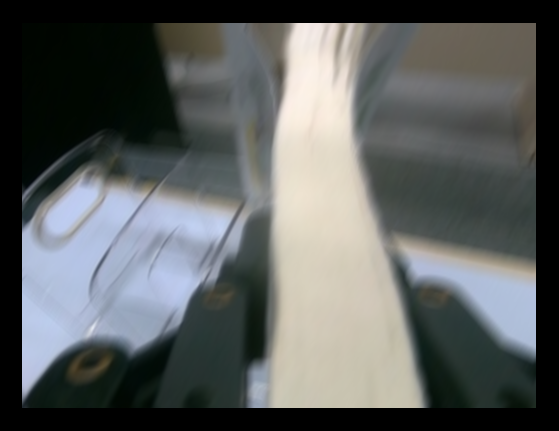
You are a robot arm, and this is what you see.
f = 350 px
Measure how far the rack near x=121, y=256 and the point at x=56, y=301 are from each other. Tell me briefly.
Roughly 9.8 centimeters in a straight line.
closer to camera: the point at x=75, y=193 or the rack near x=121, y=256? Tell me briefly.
The rack near x=121, y=256, it seems.
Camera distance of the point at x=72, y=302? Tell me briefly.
Somewhere near 31.6 centimeters.
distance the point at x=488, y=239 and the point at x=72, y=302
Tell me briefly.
roughly 126.1 centimeters
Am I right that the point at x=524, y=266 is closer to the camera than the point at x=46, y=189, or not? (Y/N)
N.
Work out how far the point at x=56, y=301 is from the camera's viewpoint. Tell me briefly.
The point at x=56, y=301 sits about 29.8 centimeters away.
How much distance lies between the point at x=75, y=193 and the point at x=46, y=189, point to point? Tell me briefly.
They're about 3.2 centimeters apart.
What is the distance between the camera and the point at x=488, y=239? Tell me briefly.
119.5 centimeters from the camera.
